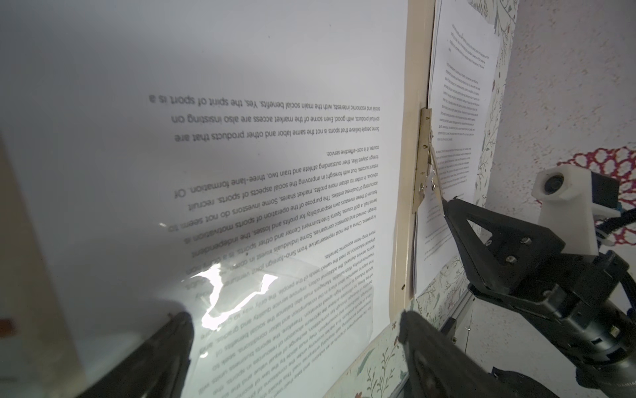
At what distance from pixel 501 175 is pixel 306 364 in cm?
60.8

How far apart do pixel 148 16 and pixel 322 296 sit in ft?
0.532

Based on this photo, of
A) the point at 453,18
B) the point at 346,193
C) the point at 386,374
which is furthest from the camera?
the point at 386,374

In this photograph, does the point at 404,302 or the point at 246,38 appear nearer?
the point at 246,38

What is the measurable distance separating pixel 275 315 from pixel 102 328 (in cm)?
8.0

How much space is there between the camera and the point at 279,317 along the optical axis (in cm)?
13.4

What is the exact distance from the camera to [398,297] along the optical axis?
0.802ft

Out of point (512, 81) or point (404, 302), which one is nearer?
point (404, 302)

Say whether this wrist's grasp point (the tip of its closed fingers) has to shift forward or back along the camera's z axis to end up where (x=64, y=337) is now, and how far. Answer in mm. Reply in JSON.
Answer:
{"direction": "back", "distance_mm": 20}

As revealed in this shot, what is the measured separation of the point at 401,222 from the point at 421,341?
0.150m

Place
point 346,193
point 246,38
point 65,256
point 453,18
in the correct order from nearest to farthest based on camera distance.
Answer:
point 65,256 < point 246,38 < point 346,193 < point 453,18

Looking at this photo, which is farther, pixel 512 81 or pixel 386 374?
pixel 512 81

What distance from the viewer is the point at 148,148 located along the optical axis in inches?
3.19

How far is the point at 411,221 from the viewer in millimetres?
235

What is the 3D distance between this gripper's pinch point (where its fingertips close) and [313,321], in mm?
69

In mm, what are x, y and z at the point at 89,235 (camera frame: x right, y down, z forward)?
(-70, 12, 74)

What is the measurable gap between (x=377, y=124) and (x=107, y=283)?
0.175 meters

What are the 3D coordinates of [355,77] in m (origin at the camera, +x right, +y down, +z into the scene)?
(0.037, -0.073, 0.144)

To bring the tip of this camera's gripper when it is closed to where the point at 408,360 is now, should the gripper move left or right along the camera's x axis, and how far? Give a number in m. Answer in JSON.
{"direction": "right", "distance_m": 0.046}

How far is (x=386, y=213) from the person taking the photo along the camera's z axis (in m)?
0.197

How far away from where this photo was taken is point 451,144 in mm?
278

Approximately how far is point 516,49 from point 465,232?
1.717 ft

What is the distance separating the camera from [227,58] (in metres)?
0.093

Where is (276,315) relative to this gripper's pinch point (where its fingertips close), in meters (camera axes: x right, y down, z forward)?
(-0.013, 0.015, 0.039)

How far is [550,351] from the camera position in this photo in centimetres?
49.0

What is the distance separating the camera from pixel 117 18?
0.071m

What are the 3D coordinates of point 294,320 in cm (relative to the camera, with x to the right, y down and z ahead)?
(-0.3, 7.4, 14.3)
